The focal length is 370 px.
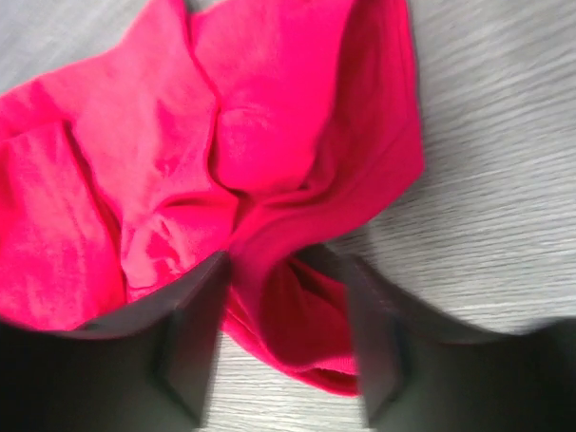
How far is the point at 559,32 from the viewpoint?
0.389ft

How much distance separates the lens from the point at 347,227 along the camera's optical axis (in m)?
0.149

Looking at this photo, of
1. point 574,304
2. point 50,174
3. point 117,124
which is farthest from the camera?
point 50,174

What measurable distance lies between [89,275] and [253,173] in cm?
15.3

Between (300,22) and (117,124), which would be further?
(117,124)

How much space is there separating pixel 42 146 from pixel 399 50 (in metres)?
0.227

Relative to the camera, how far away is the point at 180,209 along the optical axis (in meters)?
0.170

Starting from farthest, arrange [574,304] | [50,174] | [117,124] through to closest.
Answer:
[50,174] → [117,124] → [574,304]

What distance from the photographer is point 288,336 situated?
0.486 feet

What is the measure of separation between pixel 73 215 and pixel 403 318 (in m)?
0.230

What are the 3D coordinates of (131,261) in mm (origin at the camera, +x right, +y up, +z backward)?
(-81, -24, -193)

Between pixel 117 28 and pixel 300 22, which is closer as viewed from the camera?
pixel 300 22

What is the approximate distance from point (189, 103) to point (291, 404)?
0.176 m

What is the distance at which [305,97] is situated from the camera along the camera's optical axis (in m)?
0.140

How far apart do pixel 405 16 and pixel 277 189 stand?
0.264ft

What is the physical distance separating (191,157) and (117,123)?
0.235ft

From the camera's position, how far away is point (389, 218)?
0.529 feet

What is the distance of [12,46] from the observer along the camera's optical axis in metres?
0.269

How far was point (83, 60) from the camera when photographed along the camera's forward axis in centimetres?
22.0

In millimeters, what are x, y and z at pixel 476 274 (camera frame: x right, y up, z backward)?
(76, -24, -148)

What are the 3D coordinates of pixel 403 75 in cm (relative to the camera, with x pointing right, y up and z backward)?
(4.3, 5.2, -13.8)

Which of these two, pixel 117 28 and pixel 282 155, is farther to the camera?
pixel 117 28

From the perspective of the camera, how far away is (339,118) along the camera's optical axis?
142 mm
